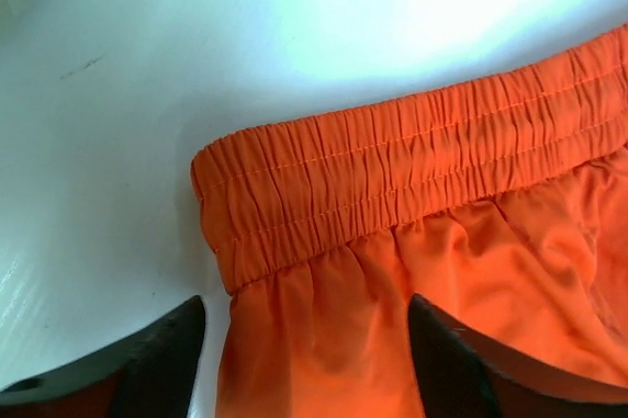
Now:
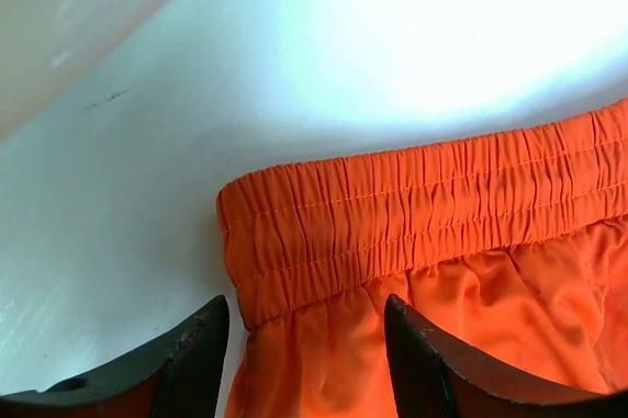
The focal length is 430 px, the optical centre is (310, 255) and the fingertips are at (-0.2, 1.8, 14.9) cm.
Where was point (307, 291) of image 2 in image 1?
[288, 252]
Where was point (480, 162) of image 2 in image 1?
[458, 111]
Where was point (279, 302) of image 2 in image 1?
[259, 264]
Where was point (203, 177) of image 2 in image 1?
[178, 144]
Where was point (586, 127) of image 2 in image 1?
[565, 66]
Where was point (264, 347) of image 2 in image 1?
[246, 309]
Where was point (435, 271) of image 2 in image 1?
[421, 226]
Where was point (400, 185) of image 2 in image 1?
[376, 141]
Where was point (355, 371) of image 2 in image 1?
[346, 330]
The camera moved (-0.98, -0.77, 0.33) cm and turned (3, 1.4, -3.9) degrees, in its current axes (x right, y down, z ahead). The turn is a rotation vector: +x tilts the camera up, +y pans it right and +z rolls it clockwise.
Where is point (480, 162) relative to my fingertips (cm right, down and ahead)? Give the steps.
In image 1: (458, 111)
Lens distortion: small
Without the rotation = (458, 111) rotated by (-3, -1.4, 3.9) degrees = (453, 146)
Parallax in x = 453 - 480 = -27 px
Pixels from centre = 453 - 310 = 143 px
Depth = (focal length * move right - pixels from centre * move ahead) / parallax = (430 * (-0.98) - 143 * 0.33) / (-27) = (-421.4 - 47.19) / (-27) = -468.59 / (-27) = 17.4 cm
Right of the camera = (x - centre x) * depth / focal length = (480 - 310) * 17.4 / 430 = 6.9 cm
Down from the camera = (y - centre y) * depth / focal length = (162 - 255) * 17.4 / 430 = -3.8 cm
From the fingertips = (right, down, depth) - fingertips = (6.9, -3.8, 17.4) - (-0.2, 1.8, 14.9) = (7.1, -5.6, 2.5) cm
Would closing now pinch that exact spot? no
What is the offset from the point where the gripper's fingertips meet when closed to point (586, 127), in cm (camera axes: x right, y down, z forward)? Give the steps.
In image 1: (565, 66)
Lens distortion: small
Without the rotation = (565, 66) rotated by (-3, -1.4, 3.9) degrees = (557, 111)
Parallax in x = 557 - 586 = -29 px
Pixels from centre = 557 - 310 = 247 px
Depth = (focal length * move right - pixels from centre * move ahead) / parallax = (430 * (-0.98) - 247 * 0.33) / (-29) = (-421.4 - 81.51) / (-29) = -502.91 / (-29) = 17.3 cm
Right of the camera ~ 11.3 cm
Down from the camera ~ -5.2 cm
From the fingertips = (right, down, depth) - fingertips = (11.3, -5.2, 17.3) - (-0.2, 1.8, 14.9) = (11.5, -7.0, 2.4) cm
Would closing now pinch that exact spot? no
